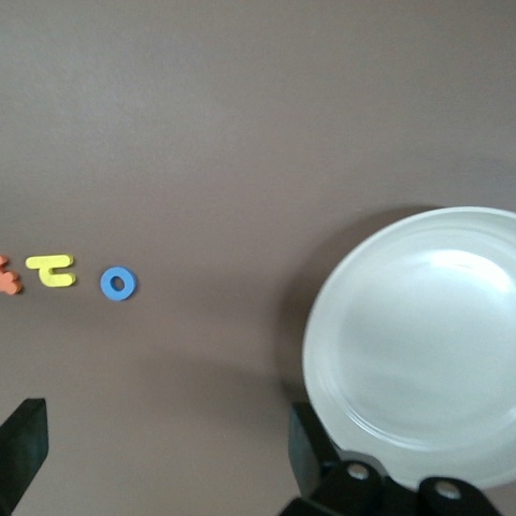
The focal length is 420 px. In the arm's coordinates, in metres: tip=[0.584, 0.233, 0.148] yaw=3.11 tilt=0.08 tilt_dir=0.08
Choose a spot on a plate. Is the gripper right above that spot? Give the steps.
Plate: at (423, 359)
Spot straight below the gripper: (199, 314)
Offset right in the picture: about 0.162 m
Offset up in the picture: about -0.030 m
Picture right, in the arm's axes = (cos(yaw), sin(yaw)) = (cos(3.11), sin(3.11)) = (-1.000, 0.032)
Picture up, in the arm's axes = (-sin(yaw), cos(yaw)) = (-0.032, -1.000)
Move = offset right * picture right + offset up * picture up = 0.162 * (-1.000, 0.032) + (-0.030) * (-0.032, -1.000) = (-0.161, 0.035) m
New position = tip + move = (0.584, 0.233) + (-0.161, 0.035) = (0.423, 0.268) m
Distance to move = sqrt((-0.161)^2 + 0.035^2) = 0.165 m
Lined up (within 0.02 m)? 0.165 >= 0.02, so no
